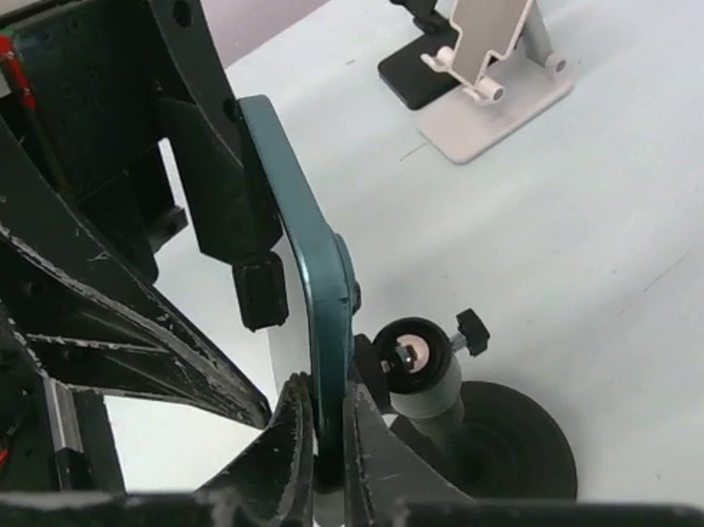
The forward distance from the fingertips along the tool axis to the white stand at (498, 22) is 309 mm.
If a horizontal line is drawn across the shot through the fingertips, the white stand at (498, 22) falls above it.
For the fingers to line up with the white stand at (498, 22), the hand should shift 107 mm to the right.
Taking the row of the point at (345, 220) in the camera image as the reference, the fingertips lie below it.
